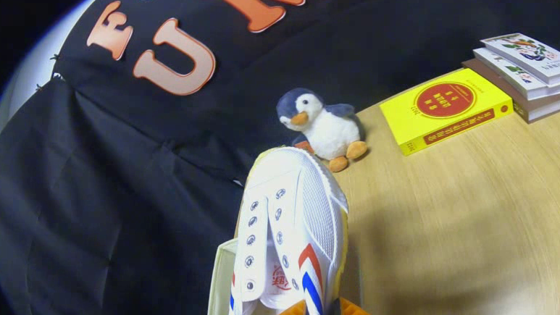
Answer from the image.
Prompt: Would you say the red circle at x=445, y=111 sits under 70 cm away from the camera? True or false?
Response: True

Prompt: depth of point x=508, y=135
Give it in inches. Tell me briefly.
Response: Point x=508, y=135 lies at roughly 11.1 in from the camera.

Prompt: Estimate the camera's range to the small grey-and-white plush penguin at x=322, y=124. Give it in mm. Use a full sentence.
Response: In this image, the depth of the small grey-and-white plush penguin at x=322, y=124 is roughly 513 mm.

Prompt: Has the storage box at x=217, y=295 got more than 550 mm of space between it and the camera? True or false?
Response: False

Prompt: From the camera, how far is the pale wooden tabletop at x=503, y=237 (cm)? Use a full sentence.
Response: The pale wooden tabletop at x=503, y=237 has a depth from the camera of 19.9 cm.

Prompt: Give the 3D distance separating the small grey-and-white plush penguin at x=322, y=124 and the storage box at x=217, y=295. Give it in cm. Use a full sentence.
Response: A straight line from the small grey-and-white plush penguin at x=322, y=124 to the storage box at x=217, y=295 would be 43.6 cm long.

